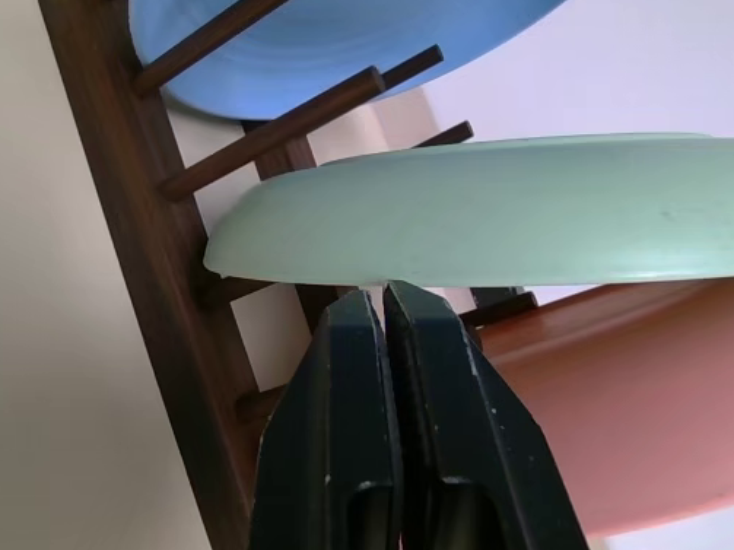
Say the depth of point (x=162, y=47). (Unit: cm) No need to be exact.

17 cm.

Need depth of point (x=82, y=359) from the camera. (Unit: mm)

131 mm.

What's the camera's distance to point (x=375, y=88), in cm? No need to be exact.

15 cm.

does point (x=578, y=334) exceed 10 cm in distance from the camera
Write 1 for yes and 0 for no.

1

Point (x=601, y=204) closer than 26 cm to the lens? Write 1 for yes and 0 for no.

1

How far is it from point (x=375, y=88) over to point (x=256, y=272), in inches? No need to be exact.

2 in.

